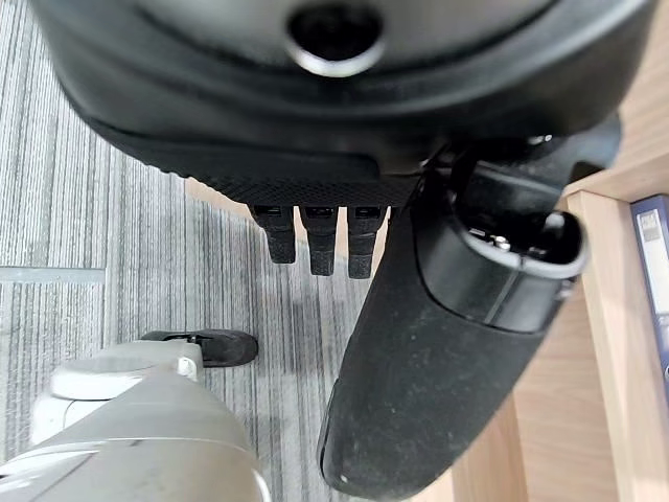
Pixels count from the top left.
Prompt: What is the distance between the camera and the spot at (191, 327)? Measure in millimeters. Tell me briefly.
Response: Around 577 mm.

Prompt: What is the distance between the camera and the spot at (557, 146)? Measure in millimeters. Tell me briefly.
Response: Around 57 mm.

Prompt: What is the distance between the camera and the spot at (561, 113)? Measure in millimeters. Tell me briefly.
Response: Around 51 mm.

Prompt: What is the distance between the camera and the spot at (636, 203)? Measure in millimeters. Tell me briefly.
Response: Around 423 mm.

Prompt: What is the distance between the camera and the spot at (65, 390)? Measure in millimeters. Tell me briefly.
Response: Around 270 mm.

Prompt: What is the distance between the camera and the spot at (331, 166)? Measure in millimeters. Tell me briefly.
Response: Around 64 mm.

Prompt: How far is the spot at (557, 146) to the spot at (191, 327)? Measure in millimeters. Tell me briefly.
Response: About 625 mm.

